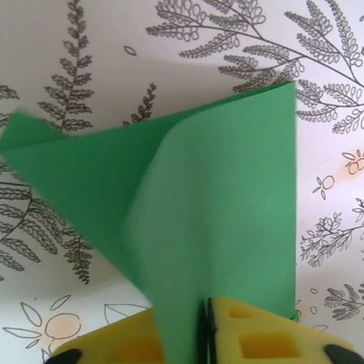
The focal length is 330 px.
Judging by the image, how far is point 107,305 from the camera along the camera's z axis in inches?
4.22

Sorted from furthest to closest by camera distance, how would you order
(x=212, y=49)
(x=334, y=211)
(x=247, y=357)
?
(x=334, y=211)
(x=212, y=49)
(x=247, y=357)

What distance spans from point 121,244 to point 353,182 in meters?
0.094

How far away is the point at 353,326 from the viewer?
168 mm

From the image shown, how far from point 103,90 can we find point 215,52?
1.28 inches

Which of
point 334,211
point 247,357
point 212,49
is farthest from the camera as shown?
point 334,211

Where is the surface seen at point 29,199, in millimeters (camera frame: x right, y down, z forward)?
(-40, 5, 87)

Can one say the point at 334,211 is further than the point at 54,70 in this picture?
Yes

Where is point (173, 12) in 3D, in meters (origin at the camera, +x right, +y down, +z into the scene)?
(-0.002, -0.043, 0.084)

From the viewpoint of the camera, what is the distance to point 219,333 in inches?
2.63

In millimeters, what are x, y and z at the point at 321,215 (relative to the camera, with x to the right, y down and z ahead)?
(56, 13, 130)

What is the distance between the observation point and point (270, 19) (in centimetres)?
9.4

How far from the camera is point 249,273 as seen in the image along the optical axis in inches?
4.64

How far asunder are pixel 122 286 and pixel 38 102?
0.200 feet

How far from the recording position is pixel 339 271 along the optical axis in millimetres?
146

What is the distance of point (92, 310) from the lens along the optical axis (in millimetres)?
106

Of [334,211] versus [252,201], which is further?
[334,211]

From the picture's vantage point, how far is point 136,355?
0.071 meters

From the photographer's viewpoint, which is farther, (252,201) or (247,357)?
(252,201)

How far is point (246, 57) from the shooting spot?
95 mm

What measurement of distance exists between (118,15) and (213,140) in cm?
3.9

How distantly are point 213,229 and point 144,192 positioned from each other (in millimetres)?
27

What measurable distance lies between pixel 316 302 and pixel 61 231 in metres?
0.118
